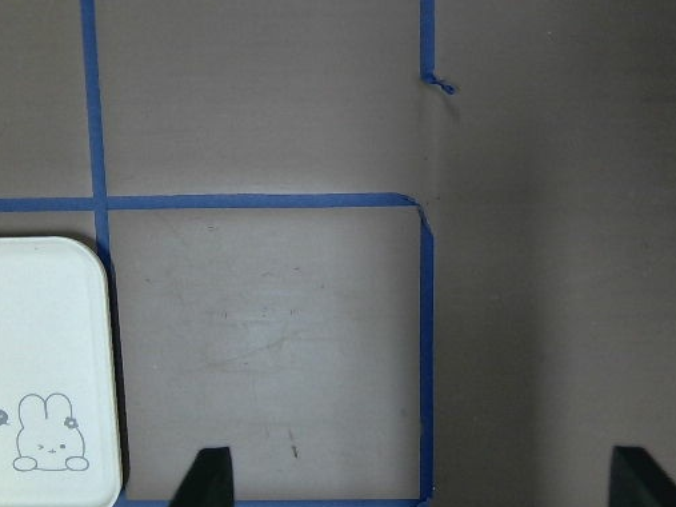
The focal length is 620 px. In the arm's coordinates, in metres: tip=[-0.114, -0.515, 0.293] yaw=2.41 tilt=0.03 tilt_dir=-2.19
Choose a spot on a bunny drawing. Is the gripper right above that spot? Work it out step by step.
Bunny drawing: at (51, 444)
Spot straight below the gripper: (400, 280)
Error right in the image ≈ -0.273 m
Error up in the image ≈ -0.123 m
Image right, in the arm's axes = (cos(yaw), sin(yaw)) = (cos(2.41), sin(2.41)) = (-0.744, 0.668)
Image up, in the arm's axes = (-sin(yaw), cos(yaw)) = (-0.668, -0.744)
Move = error right × image right + error up × image up = -0.273 × (-0.744, 0.668) + (-0.123) × (-0.668, -0.744) = (0.285, -0.091) m
Target = tip + move = (-0.114, -0.515) + (0.285, -0.091) = (0.171, -0.606) m
Distance to move = √(0.285² + (-0.091)²) = 0.299 m
Lined up (within 0.02 m)? 0.299 ≥ 0.02, so no
